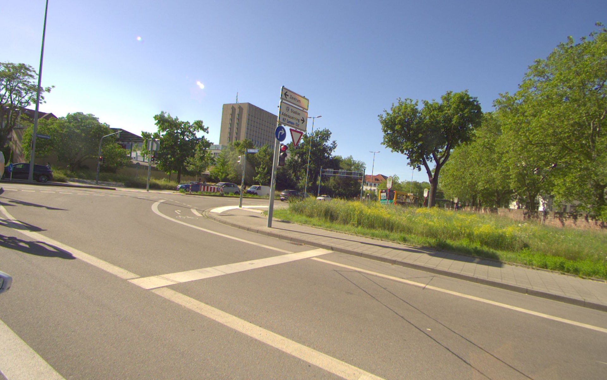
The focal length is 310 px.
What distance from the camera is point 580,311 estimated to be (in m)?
6.16

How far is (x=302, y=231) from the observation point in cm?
1223

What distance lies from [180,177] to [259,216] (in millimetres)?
46443

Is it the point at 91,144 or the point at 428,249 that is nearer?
the point at 428,249

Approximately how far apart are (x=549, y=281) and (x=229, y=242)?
848 centimetres

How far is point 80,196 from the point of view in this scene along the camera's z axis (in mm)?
15396

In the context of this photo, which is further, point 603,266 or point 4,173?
point 603,266

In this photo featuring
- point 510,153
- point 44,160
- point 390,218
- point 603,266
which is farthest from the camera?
point 44,160

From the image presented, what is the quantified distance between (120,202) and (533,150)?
135 feet

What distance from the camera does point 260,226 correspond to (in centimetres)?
1232

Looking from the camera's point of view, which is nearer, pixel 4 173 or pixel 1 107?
pixel 4 173

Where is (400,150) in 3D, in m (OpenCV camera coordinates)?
(8.41, -4.01, 27.38)

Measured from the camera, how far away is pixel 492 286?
7.45 m

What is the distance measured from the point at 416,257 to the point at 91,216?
10.3 metres

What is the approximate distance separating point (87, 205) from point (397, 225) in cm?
1296

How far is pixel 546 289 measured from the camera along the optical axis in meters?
7.22

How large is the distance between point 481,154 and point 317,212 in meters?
33.2

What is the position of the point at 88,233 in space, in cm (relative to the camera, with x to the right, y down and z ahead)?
(-524, 81, 757)

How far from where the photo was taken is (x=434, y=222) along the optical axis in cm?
1443

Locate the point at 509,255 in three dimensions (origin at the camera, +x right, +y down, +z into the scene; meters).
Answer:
(6.76, 1.79, 10.32)

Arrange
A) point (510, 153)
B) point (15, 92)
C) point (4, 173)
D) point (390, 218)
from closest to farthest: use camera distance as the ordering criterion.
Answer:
point (4, 173) < point (390, 218) < point (510, 153) < point (15, 92)

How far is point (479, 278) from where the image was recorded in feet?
25.0

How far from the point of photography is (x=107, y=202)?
1477cm
